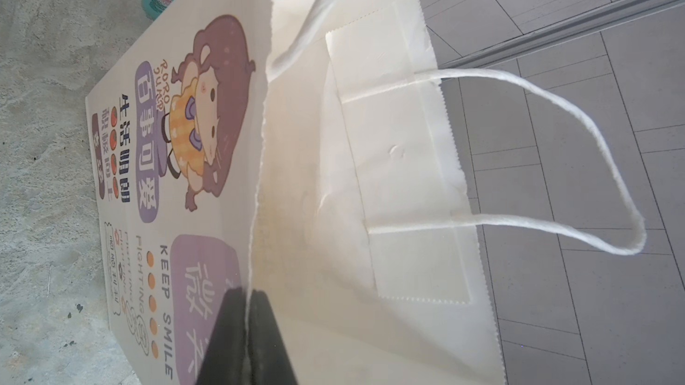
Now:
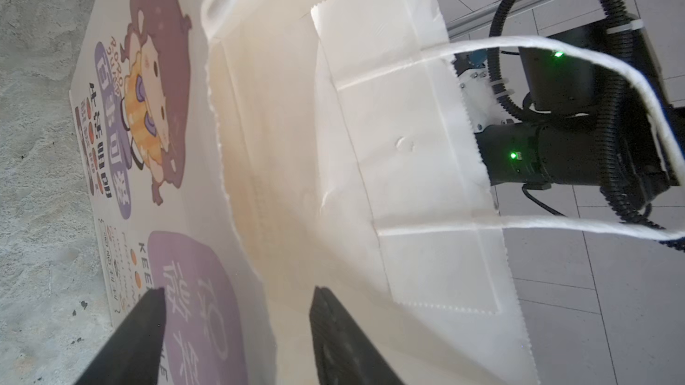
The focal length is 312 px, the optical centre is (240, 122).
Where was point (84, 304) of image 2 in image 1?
[80, 308]
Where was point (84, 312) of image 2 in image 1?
[79, 316]
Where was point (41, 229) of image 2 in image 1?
[45, 230]
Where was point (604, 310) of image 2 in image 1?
[588, 356]
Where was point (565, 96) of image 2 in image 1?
moved
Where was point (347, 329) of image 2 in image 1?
on the gripper
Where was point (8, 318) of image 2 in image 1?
[6, 315]
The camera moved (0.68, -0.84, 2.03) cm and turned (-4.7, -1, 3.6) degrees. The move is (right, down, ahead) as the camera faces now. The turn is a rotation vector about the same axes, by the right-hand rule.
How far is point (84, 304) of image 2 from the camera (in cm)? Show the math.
Same point in image 1: (80, 308)
Lens distortion: small, but non-square pixels can throw off triangulation
Depth ≈ 27.2 cm
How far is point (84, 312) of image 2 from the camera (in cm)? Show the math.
Same point in image 1: (79, 316)
Lens distortion: small, but non-square pixels can throw off triangulation
Depth ≈ 27.1 cm
